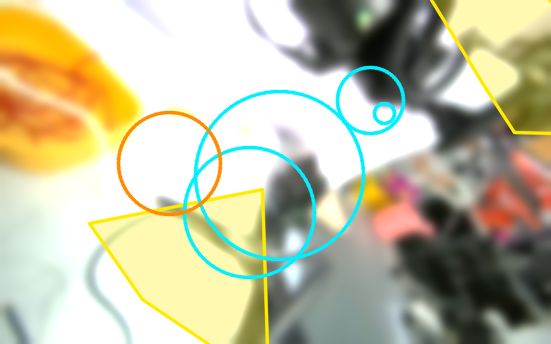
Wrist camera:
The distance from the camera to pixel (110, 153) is 303 mm.
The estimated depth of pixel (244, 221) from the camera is 387 mm.
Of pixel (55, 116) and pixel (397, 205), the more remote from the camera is pixel (397, 205).
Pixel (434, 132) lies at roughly 307 mm from the camera.
